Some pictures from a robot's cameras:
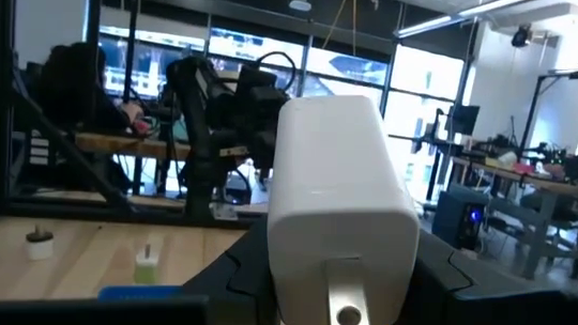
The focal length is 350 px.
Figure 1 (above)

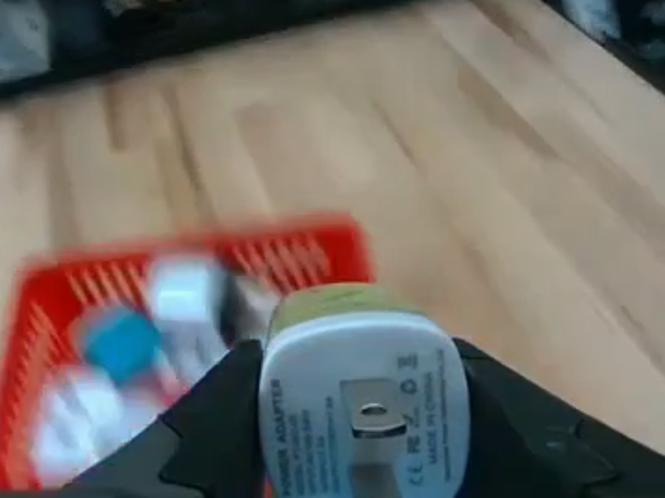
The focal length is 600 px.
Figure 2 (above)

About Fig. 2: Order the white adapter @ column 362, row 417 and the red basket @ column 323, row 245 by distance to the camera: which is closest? Of the white adapter @ column 362, row 417 and the red basket @ column 323, row 245, the shallower in depth is the white adapter.
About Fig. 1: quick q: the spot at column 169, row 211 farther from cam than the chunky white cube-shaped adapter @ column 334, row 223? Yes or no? yes
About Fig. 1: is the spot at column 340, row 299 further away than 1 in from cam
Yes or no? yes
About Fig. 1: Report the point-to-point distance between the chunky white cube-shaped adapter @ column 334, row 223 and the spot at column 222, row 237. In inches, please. The distance from the chunky white cube-shaped adapter @ column 334, row 223 to the spot at column 222, row 237 is 26.2 in.
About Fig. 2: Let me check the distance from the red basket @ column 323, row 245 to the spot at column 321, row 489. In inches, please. A string stretched from the red basket @ column 323, row 245 to the spot at column 321, row 489 would measure 7.3 in.
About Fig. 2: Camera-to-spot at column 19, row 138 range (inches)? The camera is separated from the spot at column 19, row 138 by 16.2 in.
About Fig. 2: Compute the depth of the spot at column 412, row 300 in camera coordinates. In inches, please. Measured from the camera, the spot at column 412, row 300 is 12.1 in away.
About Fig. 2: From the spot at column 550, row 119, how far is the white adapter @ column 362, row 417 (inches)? The actual distance between the spot at column 550, row 119 and the white adapter @ column 362, row 417 is close to 14.3 in.
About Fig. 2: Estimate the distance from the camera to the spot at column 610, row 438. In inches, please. The spot at column 610, row 438 lies at roughly 2.8 in from the camera.
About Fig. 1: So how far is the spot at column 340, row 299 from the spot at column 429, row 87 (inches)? A straight line from the spot at column 340, row 299 to the spot at column 429, row 87 would be 191.2 in long.
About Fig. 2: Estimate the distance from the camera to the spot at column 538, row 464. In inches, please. Relative to the camera, the spot at column 538, row 464 sits at a depth of 2.7 in.
